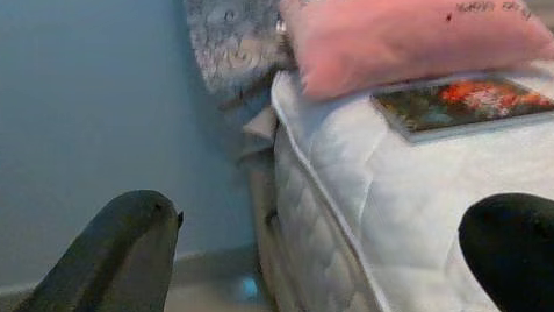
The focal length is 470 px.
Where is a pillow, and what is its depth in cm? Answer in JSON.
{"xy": [393, 25], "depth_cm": 67.5}
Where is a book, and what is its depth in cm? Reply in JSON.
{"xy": [441, 108], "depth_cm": 60.8}
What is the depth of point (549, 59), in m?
0.71
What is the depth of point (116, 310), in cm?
7.0
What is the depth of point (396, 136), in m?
0.58
